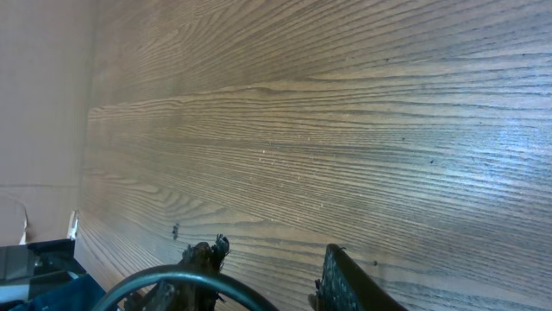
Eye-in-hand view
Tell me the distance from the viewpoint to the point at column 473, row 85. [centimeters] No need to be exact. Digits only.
20
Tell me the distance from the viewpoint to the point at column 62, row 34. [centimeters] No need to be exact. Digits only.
76
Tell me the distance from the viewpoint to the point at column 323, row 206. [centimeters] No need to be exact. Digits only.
28
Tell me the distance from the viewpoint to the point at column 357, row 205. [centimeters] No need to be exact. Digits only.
26
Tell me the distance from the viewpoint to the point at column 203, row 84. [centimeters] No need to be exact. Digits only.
43
